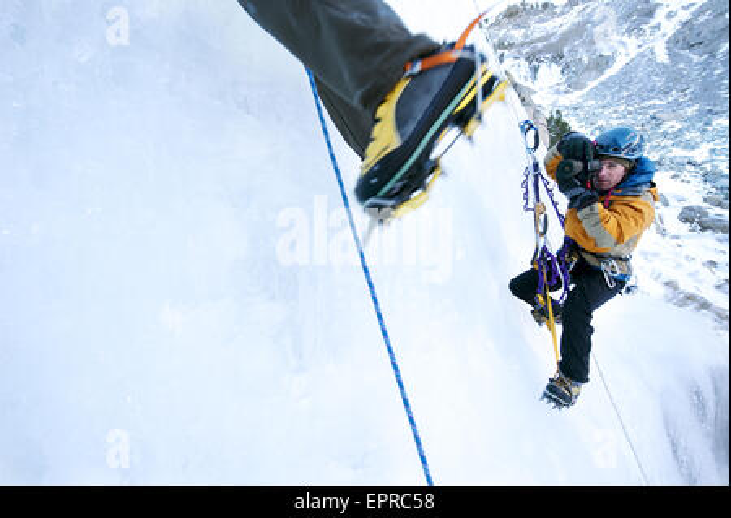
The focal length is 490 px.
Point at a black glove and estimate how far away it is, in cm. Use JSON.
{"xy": [575, 184], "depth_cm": 244.2}
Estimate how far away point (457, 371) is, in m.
2.62
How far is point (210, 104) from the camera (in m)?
2.71
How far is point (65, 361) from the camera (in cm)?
213.0
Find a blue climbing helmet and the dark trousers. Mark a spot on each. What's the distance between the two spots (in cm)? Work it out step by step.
Blue climbing helmet: pixel (621, 143), depth ≈ 245.9 cm
Dark trousers: pixel (572, 314), depth ≈ 261.9 cm
Offset across the image ≈ 88.8 cm
Depth offset = 261.9 − 245.9 = 16.0 cm
Total distance = √(offset across the image² + depth offset²) = √(88.8² + 16.0²) = 90.2 cm
